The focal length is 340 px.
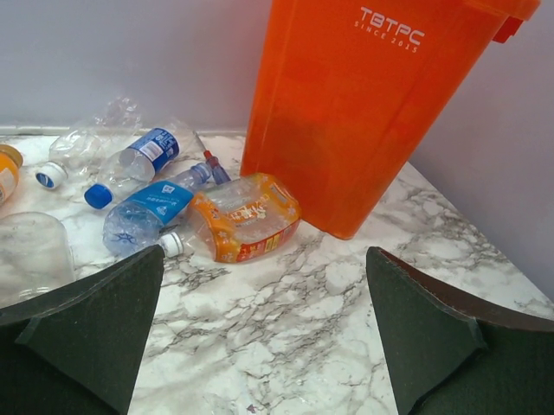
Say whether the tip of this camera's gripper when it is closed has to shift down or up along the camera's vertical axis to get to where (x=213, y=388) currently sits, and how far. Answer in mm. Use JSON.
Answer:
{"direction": "down", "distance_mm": 164}

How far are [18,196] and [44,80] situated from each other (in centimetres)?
20.0

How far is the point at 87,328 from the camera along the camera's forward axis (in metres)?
0.09

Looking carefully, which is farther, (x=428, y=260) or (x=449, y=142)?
(x=449, y=142)

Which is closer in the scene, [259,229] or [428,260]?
[259,229]

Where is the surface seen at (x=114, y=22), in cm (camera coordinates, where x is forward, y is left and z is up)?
(50.7, 25.0, 28.7)

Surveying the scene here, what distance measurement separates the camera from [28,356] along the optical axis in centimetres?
6.9

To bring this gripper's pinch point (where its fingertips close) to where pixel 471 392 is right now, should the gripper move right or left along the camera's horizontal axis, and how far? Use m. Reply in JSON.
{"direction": "right", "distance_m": 0.047}

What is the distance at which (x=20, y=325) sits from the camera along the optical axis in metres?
0.07

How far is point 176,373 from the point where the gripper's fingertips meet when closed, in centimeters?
26.8

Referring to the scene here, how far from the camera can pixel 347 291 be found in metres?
0.49

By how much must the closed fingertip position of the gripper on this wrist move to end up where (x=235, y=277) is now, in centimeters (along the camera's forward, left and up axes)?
(30.5, 5.3, -7.0)

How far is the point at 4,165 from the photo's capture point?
419 millimetres

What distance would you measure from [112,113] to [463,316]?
0.60 metres

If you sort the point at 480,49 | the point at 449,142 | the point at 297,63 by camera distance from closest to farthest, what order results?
the point at 480,49
the point at 297,63
the point at 449,142

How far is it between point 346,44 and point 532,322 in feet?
1.30

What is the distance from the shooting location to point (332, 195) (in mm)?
523

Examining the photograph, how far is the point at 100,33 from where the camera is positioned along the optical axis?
0.51m

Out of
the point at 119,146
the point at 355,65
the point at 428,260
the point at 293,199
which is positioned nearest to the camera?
the point at 355,65

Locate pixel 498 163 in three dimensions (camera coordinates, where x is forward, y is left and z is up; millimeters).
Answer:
(695, -452, 99)

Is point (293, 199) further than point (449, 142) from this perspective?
No

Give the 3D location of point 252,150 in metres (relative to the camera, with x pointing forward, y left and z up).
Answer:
(0.560, 0.045, 0.100)

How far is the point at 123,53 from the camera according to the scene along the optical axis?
54.2 cm

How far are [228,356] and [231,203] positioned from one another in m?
0.21

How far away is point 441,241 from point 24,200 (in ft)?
2.24

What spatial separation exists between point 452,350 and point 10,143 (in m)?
0.64

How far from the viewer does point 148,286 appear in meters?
0.13
